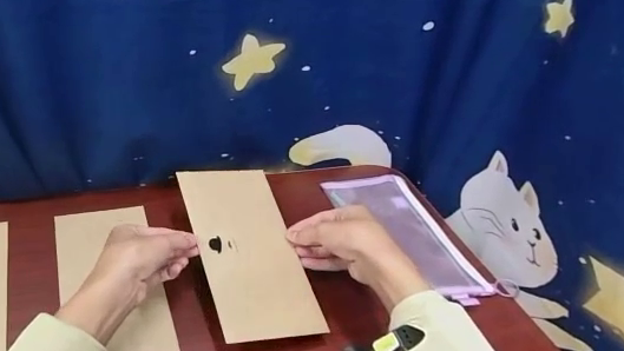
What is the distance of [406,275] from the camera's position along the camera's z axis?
0.51 metres

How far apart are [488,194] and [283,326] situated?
0.30 m

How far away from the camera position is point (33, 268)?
558mm

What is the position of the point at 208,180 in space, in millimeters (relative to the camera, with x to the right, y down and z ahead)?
(-115, 6, 620)

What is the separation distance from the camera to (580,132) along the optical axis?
1.811 feet

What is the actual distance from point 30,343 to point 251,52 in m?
0.39

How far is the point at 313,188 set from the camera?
30.42 inches

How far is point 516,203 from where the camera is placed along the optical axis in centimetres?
64.8

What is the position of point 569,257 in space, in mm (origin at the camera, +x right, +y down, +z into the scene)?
(231, 83, 598)

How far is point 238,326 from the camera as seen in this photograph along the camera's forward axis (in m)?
0.52

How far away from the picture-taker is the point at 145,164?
2.169 ft

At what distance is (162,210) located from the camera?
67.3 centimetres

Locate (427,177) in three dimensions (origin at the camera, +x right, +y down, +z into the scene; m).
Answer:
(0.147, 0.002, 0.806)

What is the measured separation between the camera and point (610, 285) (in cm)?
56.5

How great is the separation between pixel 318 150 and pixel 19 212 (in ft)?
1.32
